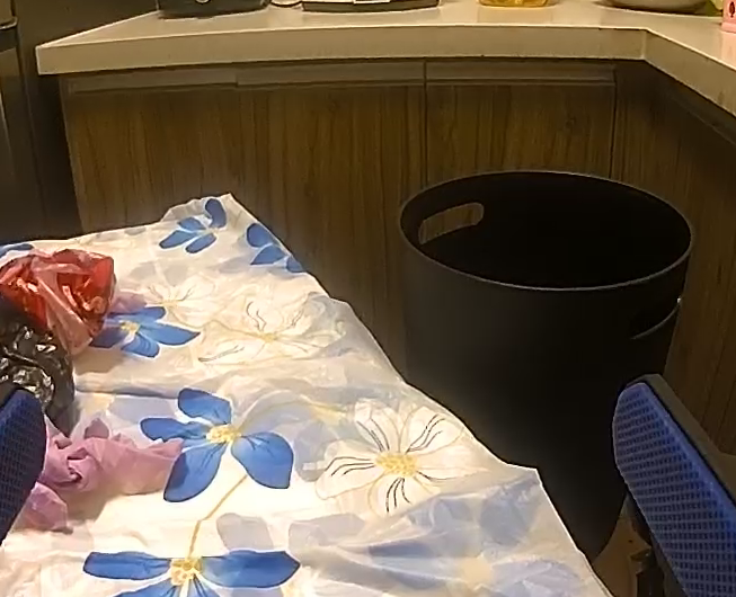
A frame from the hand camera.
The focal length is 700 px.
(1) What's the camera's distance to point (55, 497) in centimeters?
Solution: Looks like 33.5 cm.
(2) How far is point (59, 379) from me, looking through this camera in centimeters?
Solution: It's 39.7 cm away.
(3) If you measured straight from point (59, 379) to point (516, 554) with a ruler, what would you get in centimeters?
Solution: approx 28.2 cm
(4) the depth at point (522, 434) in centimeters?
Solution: About 47.0 cm.
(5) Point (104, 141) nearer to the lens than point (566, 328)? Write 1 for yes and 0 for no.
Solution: 0
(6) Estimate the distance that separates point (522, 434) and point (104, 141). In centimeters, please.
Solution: About 91.3 cm apart.
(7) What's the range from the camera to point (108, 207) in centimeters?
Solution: It's roughly 116.2 cm from the lens.
